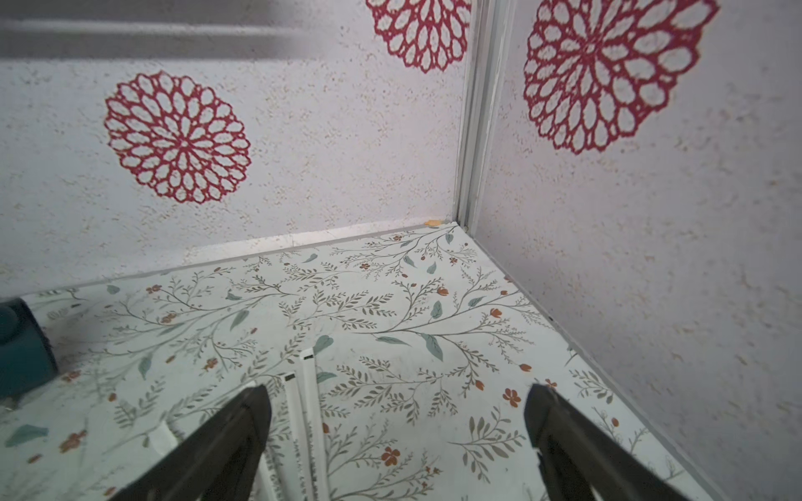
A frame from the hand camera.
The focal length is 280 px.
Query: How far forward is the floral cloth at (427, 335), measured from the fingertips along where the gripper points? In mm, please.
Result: 201 mm
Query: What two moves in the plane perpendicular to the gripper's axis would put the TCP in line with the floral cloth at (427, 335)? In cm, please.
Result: right 3.5 cm and down 15.8 cm
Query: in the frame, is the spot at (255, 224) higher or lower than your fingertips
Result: higher
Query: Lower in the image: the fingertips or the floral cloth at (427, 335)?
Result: the fingertips
